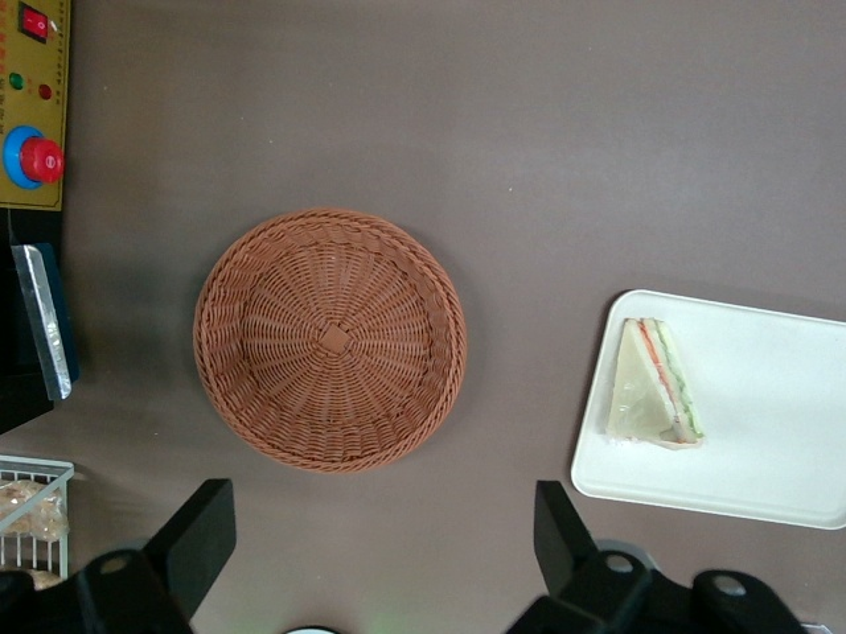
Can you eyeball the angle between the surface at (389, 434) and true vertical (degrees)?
43
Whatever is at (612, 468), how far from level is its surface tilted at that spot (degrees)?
1
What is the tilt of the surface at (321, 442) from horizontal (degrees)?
44
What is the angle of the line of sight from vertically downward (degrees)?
12
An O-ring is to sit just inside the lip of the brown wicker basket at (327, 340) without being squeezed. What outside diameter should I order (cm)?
27.5
